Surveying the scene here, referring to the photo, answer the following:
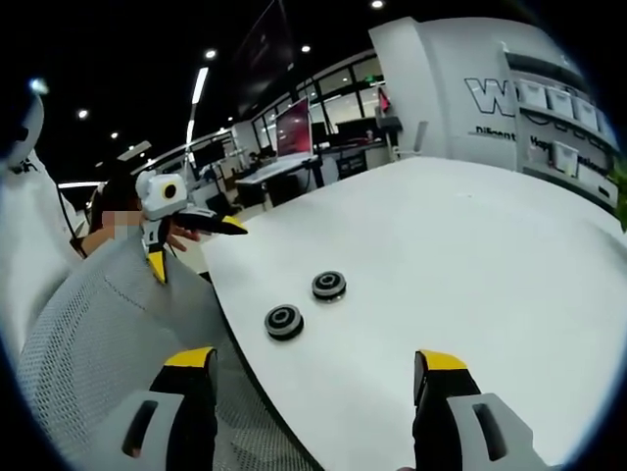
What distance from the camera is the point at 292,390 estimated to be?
154 millimetres

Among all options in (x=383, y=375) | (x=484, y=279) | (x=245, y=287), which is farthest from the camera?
(x=245, y=287)

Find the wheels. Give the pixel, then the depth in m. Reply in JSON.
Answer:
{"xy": [282, 323], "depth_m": 0.210}

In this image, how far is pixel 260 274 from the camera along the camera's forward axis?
1.062ft

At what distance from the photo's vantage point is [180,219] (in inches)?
11.56

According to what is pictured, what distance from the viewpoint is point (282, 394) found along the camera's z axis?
0.151m

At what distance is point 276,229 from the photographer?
0.464 meters

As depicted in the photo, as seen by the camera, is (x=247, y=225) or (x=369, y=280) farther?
(x=247, y=225)

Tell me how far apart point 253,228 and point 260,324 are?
13.02 inches

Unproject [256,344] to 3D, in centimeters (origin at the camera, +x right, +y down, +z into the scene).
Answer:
(-6.7, 10.8, 20.6)

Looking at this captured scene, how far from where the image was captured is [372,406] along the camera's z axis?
0.125 metres

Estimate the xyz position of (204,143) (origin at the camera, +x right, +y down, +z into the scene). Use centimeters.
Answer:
(-264.1, -244.6, 392.1)

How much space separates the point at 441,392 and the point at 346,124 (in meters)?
2.861

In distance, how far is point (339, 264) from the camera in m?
0.297

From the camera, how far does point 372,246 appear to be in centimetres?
31.3

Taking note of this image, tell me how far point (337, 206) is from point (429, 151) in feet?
6.030

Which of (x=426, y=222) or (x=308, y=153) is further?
(x=308, y=153)

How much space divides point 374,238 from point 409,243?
0.060m
